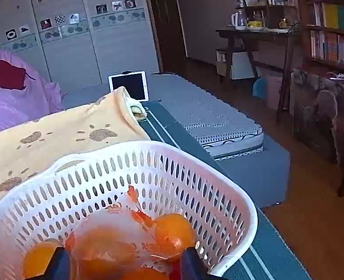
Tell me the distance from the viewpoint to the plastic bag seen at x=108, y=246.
0.18 metres
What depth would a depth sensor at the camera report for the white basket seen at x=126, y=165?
0.26 metres
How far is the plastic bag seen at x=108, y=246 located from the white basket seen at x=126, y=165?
0.09 metres
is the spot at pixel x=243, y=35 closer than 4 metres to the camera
yes
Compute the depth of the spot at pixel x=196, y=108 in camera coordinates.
1.54 metres
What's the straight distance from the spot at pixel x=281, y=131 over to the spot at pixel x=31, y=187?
2.15 metres
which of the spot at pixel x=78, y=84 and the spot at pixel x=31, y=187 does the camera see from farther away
the spot at pixel x=78, y=84
